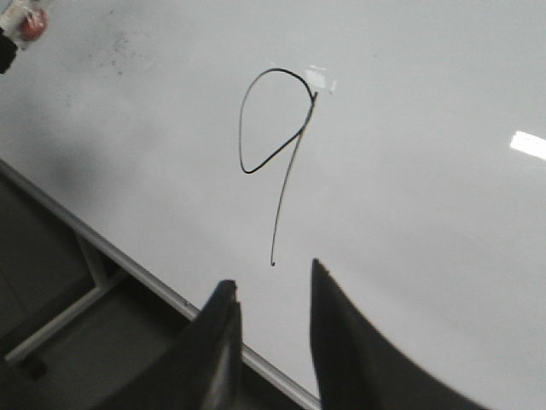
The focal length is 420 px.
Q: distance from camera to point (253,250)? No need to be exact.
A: The camera is 46 centimeters from point (253,250).
